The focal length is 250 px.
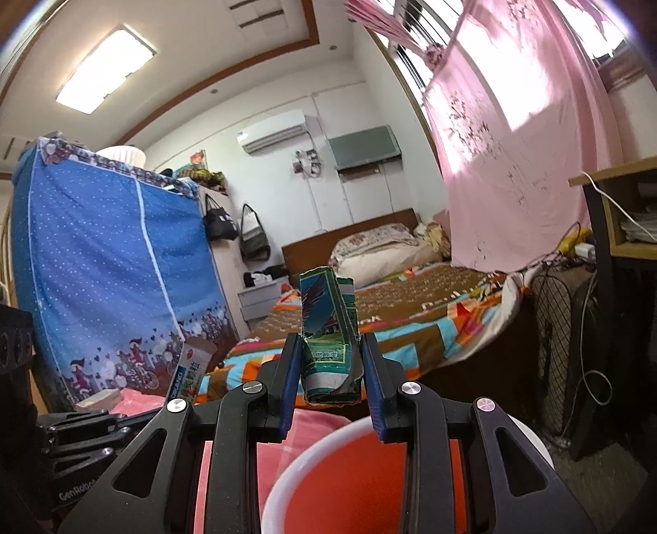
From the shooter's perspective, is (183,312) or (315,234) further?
(315,234)

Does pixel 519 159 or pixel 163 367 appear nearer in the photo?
pixel 519 159

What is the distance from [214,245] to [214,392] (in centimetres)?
171.0

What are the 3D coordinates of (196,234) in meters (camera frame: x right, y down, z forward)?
(-1.001, -0.306, 1.765)

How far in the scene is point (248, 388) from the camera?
0.08 metres

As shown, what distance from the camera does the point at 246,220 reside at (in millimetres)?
2658

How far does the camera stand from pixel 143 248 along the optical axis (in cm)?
114.1

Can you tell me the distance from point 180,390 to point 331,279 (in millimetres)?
122

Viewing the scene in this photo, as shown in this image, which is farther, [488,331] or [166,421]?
[488,331]

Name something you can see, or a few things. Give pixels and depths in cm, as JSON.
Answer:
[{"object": "crushed carton", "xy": [329, 329], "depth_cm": 11.3}]

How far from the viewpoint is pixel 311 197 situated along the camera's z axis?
2625 mm

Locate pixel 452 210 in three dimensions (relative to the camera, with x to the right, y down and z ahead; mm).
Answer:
(864, -432, 1527)

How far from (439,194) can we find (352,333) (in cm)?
202.6

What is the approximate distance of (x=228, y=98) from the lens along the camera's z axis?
2.62 meters

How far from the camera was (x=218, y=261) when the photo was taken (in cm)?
210.0

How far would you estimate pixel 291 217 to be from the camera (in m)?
2.66

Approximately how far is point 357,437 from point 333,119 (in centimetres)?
300.4

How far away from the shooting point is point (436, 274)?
1.45m
